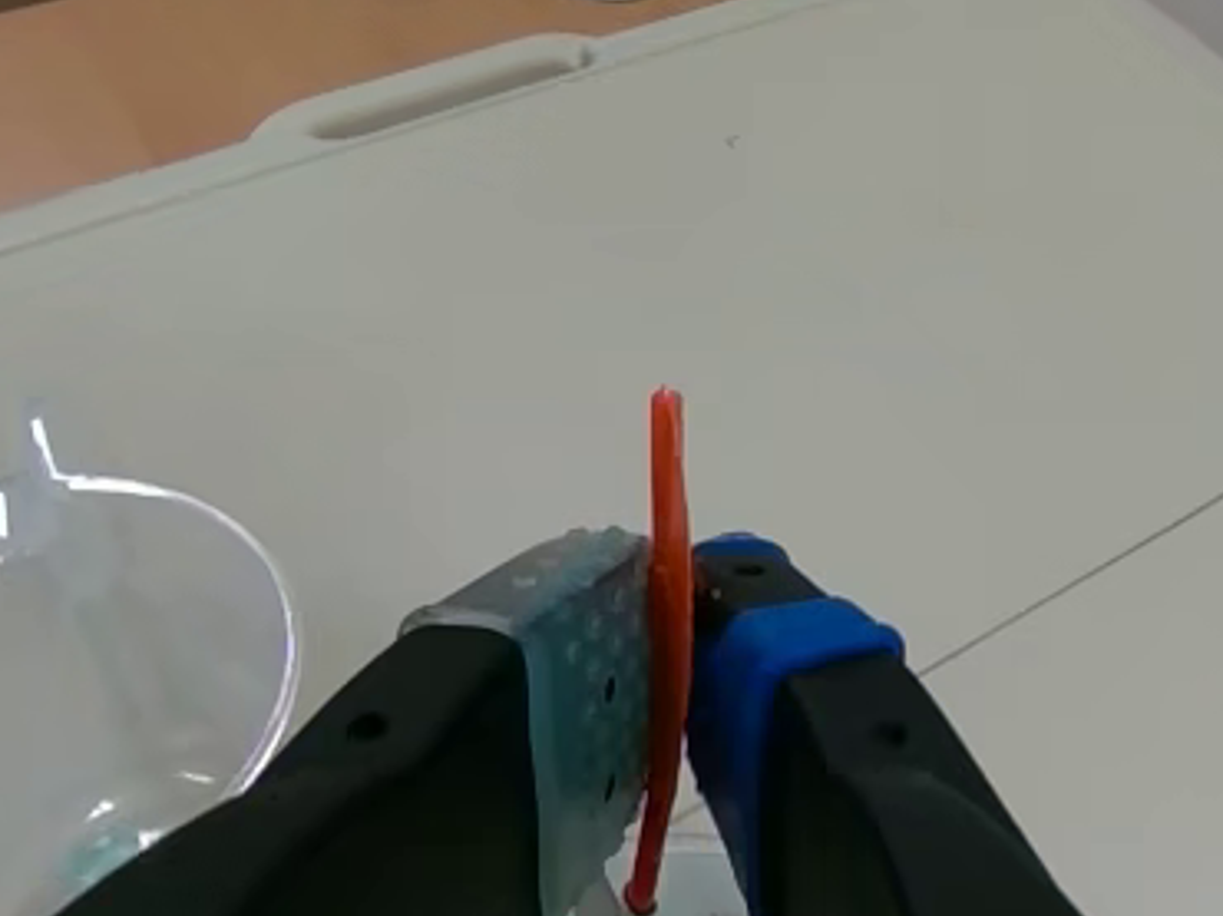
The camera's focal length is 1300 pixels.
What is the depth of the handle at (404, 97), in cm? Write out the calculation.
Physical size ≈ 12.2 cm
Endpoints: (266, 138), (593, 42)
Size in pixels = √((593 − 266)² + (138 − 42)²) = 341 px
Depth = focal length × physical size ÷ size in pixels = 1300 × 12.2 ÷ 341 = 46.5 cm
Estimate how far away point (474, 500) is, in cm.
34.2
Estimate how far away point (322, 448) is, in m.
0.347
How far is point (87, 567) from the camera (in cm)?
24.2
